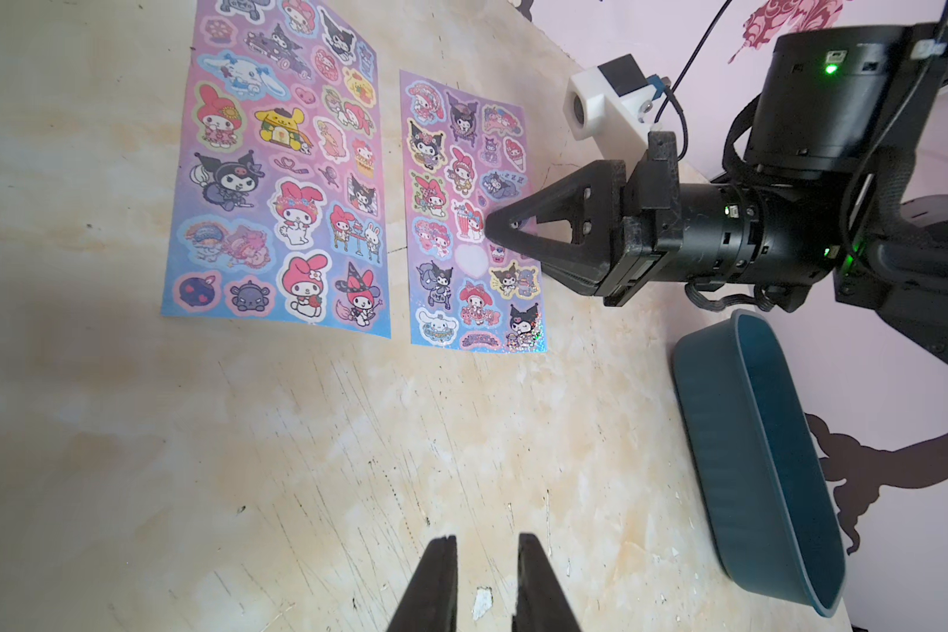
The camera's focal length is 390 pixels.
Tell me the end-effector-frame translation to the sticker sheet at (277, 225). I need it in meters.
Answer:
Left 0.084 meters, up 0.053 meters, forward 0.103 meters
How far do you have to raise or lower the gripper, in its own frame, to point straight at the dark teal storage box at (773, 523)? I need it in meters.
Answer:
Down 0.175 meters
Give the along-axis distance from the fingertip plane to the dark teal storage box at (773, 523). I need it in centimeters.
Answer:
15.2 centimeters
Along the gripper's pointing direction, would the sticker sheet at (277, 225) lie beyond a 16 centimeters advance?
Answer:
No
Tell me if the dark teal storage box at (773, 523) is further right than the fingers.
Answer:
Yes
